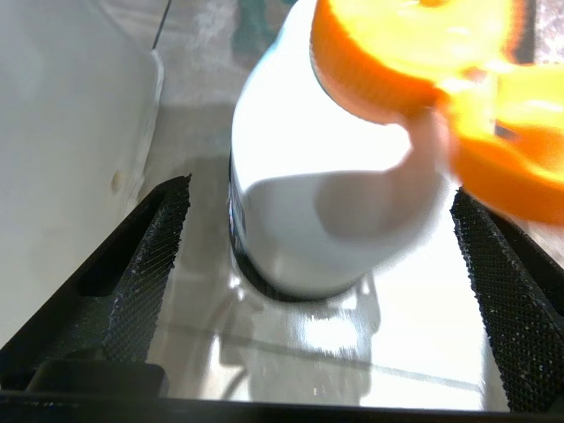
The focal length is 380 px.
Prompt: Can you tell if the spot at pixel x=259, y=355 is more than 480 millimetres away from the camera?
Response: no

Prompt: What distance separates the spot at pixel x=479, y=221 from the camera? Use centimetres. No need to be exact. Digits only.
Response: 10

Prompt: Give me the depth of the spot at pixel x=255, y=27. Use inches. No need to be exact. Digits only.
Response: 14

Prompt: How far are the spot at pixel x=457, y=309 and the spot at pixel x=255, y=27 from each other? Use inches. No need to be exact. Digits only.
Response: 12

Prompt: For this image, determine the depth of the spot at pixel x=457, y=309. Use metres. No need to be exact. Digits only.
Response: 0.31

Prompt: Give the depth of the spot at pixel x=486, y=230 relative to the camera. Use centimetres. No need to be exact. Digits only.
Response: 9

